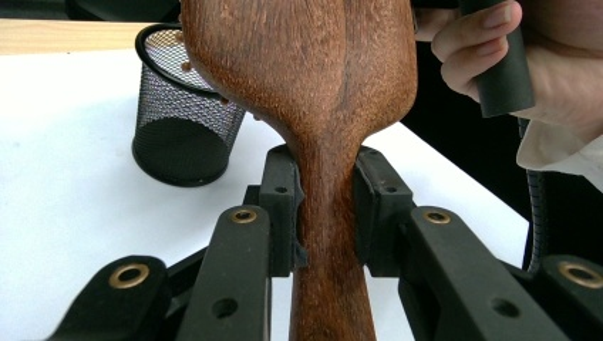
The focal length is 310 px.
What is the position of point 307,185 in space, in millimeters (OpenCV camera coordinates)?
(2, 4, 92)

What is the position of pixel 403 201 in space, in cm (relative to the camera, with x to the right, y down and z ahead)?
(2.6, 0.8, 7.8)

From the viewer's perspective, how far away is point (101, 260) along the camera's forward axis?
19.4cm

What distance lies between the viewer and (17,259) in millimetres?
176

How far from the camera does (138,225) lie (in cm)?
21.9

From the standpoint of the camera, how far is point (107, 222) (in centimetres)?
21.1

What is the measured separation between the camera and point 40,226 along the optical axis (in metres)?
0.192

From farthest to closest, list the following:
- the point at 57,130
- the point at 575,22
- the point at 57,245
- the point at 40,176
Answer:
the point at 57,130 → the point at 40,176 → the point at 57,245 → the point at 575,22

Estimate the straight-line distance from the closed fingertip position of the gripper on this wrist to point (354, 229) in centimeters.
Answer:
2.6

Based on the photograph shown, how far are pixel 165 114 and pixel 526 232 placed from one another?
0.515 m

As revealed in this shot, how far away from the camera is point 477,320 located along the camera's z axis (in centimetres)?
4.6

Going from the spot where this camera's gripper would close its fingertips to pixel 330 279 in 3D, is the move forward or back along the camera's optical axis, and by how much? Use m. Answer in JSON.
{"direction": "back", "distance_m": 0.029}

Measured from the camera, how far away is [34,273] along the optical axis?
6.88 inches

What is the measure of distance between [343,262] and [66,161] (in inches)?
9.39

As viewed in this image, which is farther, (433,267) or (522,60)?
(522,60)

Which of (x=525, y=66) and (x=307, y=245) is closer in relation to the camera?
(x=307, y=245)

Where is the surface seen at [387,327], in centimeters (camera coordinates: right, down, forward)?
(7.0, 12.7, 24.9)

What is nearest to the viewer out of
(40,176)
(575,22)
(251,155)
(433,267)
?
(433,267)

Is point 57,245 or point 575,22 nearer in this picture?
point 575,22

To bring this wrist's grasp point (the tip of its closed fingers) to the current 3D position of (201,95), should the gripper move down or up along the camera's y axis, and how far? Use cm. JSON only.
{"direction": "up", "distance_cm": 5.5}

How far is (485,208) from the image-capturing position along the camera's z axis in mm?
459

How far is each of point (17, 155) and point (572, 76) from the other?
0.354 meters

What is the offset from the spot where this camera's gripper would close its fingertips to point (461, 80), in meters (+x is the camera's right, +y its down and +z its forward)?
(0.080, -0.058, 0.059)

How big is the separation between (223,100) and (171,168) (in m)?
0.080

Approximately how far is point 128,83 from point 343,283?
0.323 m

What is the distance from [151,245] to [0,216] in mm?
87

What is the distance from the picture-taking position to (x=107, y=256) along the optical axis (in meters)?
0.197
